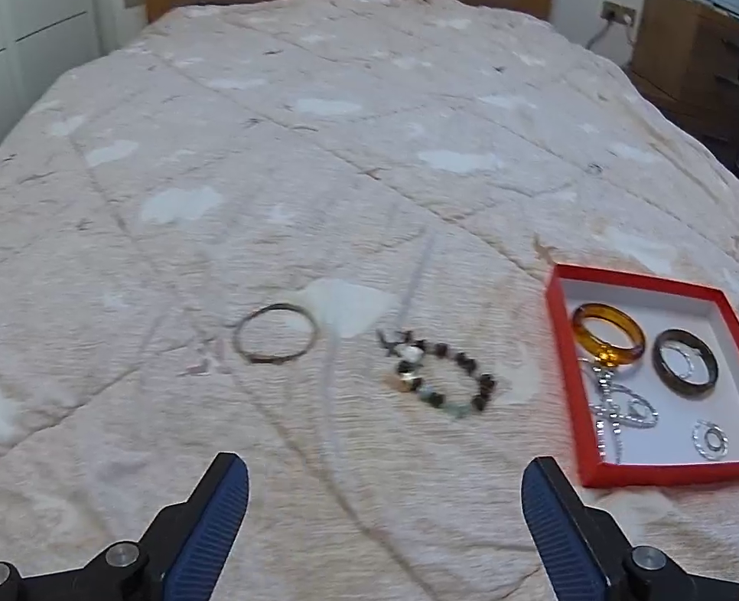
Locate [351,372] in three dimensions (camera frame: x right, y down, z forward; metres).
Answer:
(-0.014, 0.054, 0.352)

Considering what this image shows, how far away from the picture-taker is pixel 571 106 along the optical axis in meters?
0.850

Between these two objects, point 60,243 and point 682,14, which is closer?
point 60,243

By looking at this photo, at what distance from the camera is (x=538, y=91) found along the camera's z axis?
0.899 meters

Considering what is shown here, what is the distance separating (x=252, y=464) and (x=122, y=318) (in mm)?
189

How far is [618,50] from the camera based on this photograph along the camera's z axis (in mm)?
1633

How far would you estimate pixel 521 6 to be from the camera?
1.494 m

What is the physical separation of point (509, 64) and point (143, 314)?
1.003 metres

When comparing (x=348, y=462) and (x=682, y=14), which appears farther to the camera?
(x=682, y=14)

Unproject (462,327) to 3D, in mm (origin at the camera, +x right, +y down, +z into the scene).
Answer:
(77, 22, 385)

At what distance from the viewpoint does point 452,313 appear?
0.397 metres

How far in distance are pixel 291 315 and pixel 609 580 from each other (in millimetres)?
351

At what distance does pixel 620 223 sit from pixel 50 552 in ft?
2.189

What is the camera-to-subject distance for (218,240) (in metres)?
0.465

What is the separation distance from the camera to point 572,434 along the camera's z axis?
31.4 cm

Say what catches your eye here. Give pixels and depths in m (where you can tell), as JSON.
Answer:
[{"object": "amber bangle", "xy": [608, 334]}, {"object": "red box", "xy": [679, 473], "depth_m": 0.261}, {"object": "thin metal bangle", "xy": [275, 334]}, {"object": "quilted bed", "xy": [298, 161], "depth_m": 0.598}, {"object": "beaded bracelet", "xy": [438, 374]}, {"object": "silver chain", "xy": [610, 414]}]

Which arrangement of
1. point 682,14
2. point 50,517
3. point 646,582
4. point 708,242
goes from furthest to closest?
point 682,14 → point 708,242 → point 50,517 → point 646,582

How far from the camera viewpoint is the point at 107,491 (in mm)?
275
